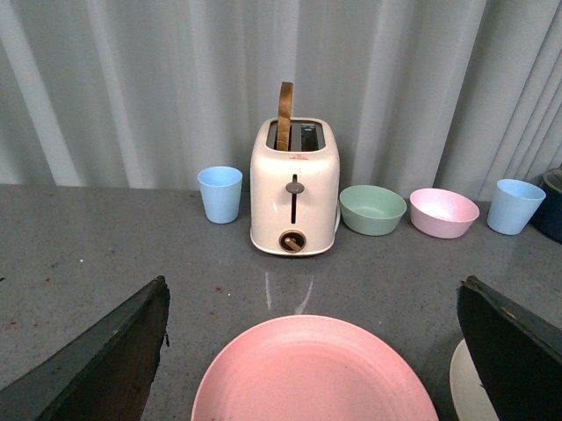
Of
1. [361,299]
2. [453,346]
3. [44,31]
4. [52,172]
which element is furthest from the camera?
[52,172]

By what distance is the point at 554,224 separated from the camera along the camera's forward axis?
0.619 m

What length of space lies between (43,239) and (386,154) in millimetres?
650

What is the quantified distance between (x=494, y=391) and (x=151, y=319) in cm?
8.6

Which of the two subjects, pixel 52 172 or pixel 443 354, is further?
pixel 52 172

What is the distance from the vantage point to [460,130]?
0.664 m

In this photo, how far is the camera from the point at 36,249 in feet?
1.838

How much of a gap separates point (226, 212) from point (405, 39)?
0.424 m

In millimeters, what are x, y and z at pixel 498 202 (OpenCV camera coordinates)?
(395, -25, 632)

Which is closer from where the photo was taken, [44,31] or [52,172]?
[44,31]

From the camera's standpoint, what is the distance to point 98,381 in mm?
66

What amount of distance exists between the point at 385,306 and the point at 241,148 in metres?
0.423

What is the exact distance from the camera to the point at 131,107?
645 mm

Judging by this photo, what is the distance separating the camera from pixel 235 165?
0.732 m

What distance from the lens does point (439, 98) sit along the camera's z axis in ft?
1.966

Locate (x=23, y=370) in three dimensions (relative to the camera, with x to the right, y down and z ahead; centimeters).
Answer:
(-28.1, 16.9, 37.9)

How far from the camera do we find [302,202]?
489 mm

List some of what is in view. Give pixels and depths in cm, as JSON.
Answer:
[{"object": "pink plate", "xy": [312, 373], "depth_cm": 39.1}]
